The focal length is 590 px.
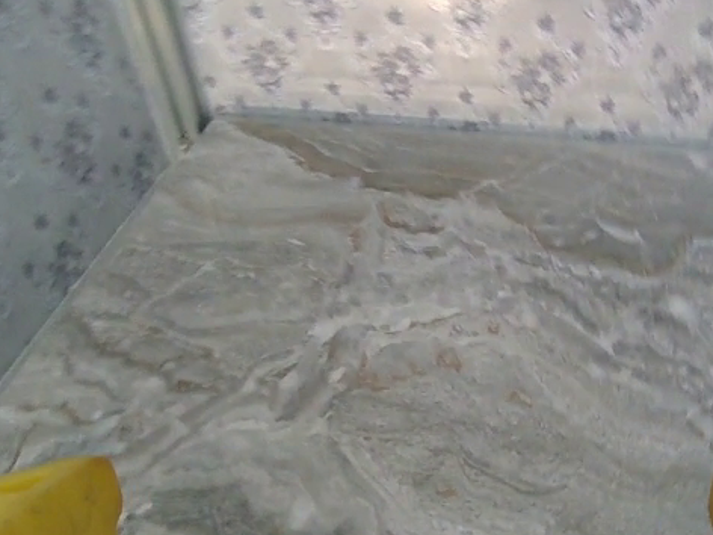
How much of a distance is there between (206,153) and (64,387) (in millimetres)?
226

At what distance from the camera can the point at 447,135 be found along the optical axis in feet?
1.582

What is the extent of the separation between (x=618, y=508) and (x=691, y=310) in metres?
0.136

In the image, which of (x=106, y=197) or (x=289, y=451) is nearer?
(x=289, y=451)

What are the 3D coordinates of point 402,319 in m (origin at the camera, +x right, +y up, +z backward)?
(0.027, -0.030, -0.346)

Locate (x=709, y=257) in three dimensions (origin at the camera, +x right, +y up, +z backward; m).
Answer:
(0.224, 0.006, -0.359)

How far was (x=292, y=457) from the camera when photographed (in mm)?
291

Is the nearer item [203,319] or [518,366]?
[518,366]

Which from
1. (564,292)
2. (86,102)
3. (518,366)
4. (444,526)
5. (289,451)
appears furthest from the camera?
(86,102)

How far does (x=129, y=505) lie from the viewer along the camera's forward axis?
0.925 ft

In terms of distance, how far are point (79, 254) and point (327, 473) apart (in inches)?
11.39

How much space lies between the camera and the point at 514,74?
1.543 ft

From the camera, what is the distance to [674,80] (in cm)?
44.0

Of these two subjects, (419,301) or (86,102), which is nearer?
(419,301)

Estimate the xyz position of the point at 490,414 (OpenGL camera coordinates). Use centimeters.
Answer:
(6.8, -7.4, -29.6)

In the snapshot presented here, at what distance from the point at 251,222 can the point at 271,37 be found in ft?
0.596

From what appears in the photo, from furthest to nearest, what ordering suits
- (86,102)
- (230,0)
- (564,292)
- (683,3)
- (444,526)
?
(230,0) → (86,102) → (683,3) → (564,292) → (444,526)

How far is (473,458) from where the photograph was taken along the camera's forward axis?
28.0 cm

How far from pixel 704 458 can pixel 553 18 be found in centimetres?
32.4

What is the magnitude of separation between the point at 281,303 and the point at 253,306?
18 millimetres

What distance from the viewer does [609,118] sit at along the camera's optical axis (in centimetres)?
47.4

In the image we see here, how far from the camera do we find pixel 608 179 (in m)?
0.423

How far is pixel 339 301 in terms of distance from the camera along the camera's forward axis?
361 mm
